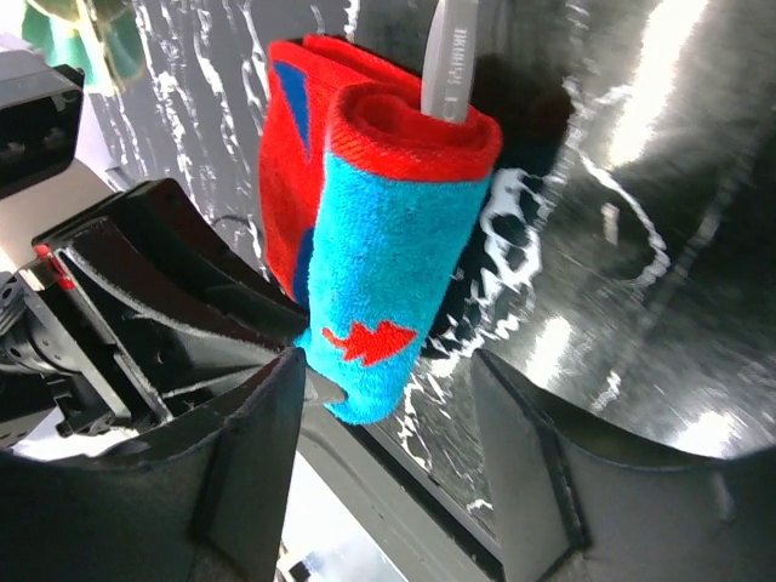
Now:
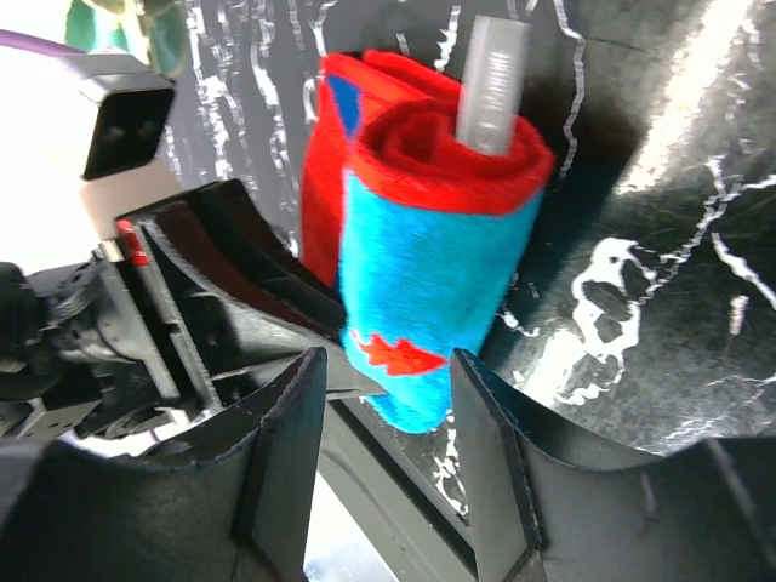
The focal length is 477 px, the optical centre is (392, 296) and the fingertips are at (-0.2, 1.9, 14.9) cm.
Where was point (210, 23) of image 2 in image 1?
[155, 20]
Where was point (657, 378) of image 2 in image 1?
[559, 297]
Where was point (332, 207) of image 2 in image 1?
[290, 190]
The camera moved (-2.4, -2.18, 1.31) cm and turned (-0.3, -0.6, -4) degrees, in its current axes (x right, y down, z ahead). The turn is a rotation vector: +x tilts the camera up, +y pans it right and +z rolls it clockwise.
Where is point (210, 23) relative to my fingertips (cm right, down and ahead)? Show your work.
In image 1: (155, 20)
Lens distortion: small
Corrected for the turn = (155, 20) rotated by (0.3, 0.6, 4) degrees = (180, 2)
Disparity in x = 180 − 210 = -30 px
Pixels from centre = 180 − 392 = -212 px
Depth = (focal length × move right − pixels from centre × move ahead) / disparity = (477 × (-2.4) − (-212) × 1.31) / (-30) = (-1144.8 − (-277.72)) / (-30) = -867.08 / (-30) = 28.9 cm
Right of the camera ≈ -11.3 cm
Down from the camera ≈ -16.8 cm
Offset = (right, down, depth) − fingertips = (-11.3, -16.8, 28.9) − (-0.2, 1.9, 14.9) = (-11.1, -18.7, 14.0) cm
Between the fingers? no
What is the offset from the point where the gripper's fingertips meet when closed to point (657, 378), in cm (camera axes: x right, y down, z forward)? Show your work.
In image 1: (559, 297)
Lens distortion: small
Corrected for the turn = (559, 297) rotated by (0.3, 0.6, 4) degrees = (564, 306)
Disparity in x = 564 − 657 = -93 px
Pixels from centre = 564 − 392 = 172 px
Depth = (focal length × move right − pixels from centre × move ahead) / disparity = (477 × (-2.4) − 172 × 1.31) / (-93) = (-1144.8 − 225.32) / (-93) = -1370.12 / (-93) = 14.7 cm
Right of the camera = (x − centre x) × depth / focal length = (657 − 392) × 14.7 / 477 = 8.2 cm
Down from the camera = (y − centre y) × depth / focal length = (378 − 296) × 14.7 / 477 = 2.5 cm
Offset = (right, down, depth) − fingertips = (8.2, 2.5, 14.7) − (-0.2, 1.9, 14.9) = (8.4, 0.6, -0.2) cm
Between the fingers? no
